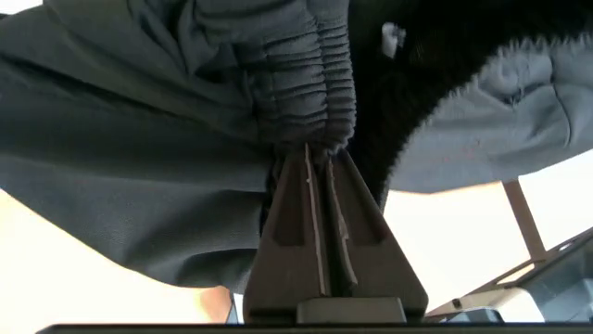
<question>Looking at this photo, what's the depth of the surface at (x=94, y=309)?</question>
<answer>It's 105.4 cm away.</answer>
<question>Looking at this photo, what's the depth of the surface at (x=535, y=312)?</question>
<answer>It's 38.3 cm away.</answer>
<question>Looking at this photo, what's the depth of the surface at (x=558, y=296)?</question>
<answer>It's 39.5 cm away.</answer>
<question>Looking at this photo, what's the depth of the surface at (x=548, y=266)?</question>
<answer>It's 40.5 cm away.</answer>
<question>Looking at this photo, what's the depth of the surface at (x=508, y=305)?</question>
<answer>It's 38.0 cm away.</answer>
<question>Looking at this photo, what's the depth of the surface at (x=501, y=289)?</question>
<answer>It's 39.9 cm away.</answer>
